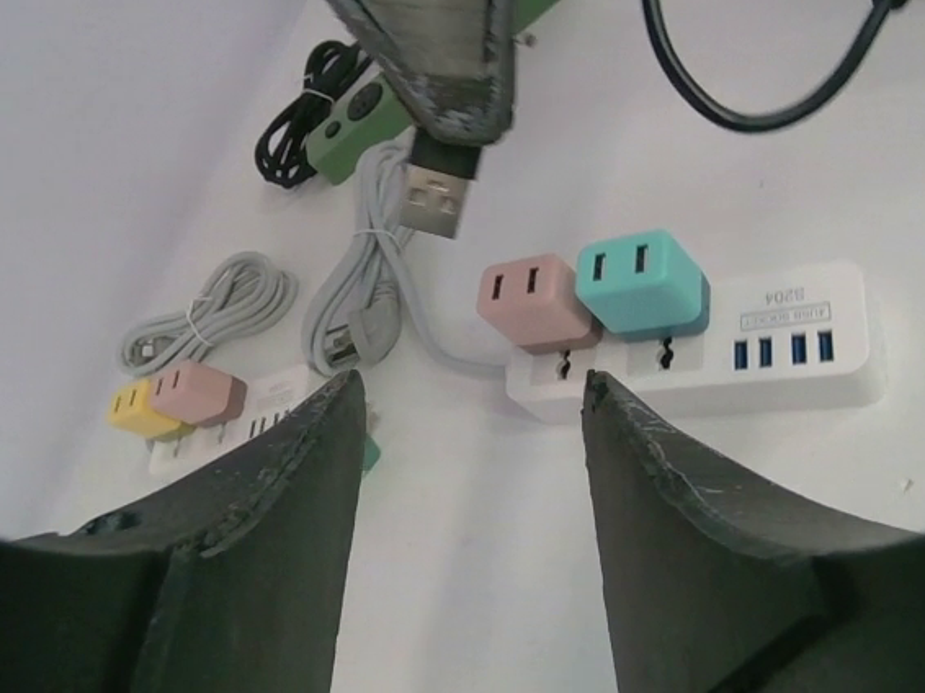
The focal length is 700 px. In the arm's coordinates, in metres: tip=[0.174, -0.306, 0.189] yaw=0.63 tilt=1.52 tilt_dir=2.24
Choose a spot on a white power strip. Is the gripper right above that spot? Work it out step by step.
White power strip: at (791, 317)
Going straight down, the gripper lands at: (743, 572)
Gap right in the image ~ 0.048 m
Gap up in the image ~ 0.080 m
Image right, in the arm's axes = (cos(yaw), sin(yaw)) = (cos(0.63), sin(0.63)) = (0.808, 0.589)
Image up, in the arm's axes = (-sin(yaw), cos(yaw)) = (-0.589, 0.808)
Move = gap right * image right + gap up * image up = 0.048 * (0.808, 0.589) + 0.080 * (-0.589, 0.808) = (-0.008, 0.093) m
Target = tip + move = (0.174, -0.306) + (-0.008, 0.093) = (0.166, -0.213) m
Length of the move = sqrt((-0.008)**2 + 0.093**2) = 0.093 m
Lined up (within 0.02 m)? 0.093 >= 0.02, so no
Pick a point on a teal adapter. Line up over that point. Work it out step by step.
Teal adapter: at (643, 283)
Going straight down, the gripper lands at: (743, 572)
Gap right in the image ~ 0.007 m, ignoring height (the point only appears left of the landing spot because of the viewpoint)
Gap up in the image ~ 0.086 m
Image right, in the arm's axes = (cos(yaw), sin(yaw)) = (cos(0.63), sin(0.63)) = (0.808, 0.589)
Image up, in the arm's axes = (-sin(yaw), cos(yaw)) = (-0.589, 0.808)
Move = gap right * image right + gap up * image up = 0.007 * (0.808, 0.589) + 0.086 * (-0.589, 0.808) = (-0.045, 0.074) m
Target = tip + move = (0.174, -0.306) + (-0.045, 0.074) = (0.129, -0.232) m
Length of the move = sqrt((-0.045)**2 + 0.074**2) = 0.087 m
Already lined up (within 0.02 m)? 0.087 >= 0.02, so no
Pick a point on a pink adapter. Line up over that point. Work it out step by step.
Pink adapter: at (531, 308)
Going straight down, the gripper lands at: (743, 572)
Gap right in the image ~ -0.041 m
Gap up in the image ~ 0.096 m
Image right, in the arm's axes = (cos(yaw), sin(yaw)) = (cos(0.63), sin(0.63)) = (0.808, 0.589)
Image up, in the arm's axes = (-sin(yaw), cos(yaw)) = (-0.589, 0.808)
Move = gap right * image right + gap up * image up = -0.041 * (0.808, 0.589) + 0.096 * (-0.589, 0.808) = (-0.090, 0.053) m
Target = tip + move = (0.174, -0.306) + (-0.090, 0.053) = (0.084, -0.253) m
Length of the move = sqrt((-0.090)**2 + 0.053**2) = 0.104 m
Already lined up (within 0.02 m)? 0.104 >= 0.02, so no
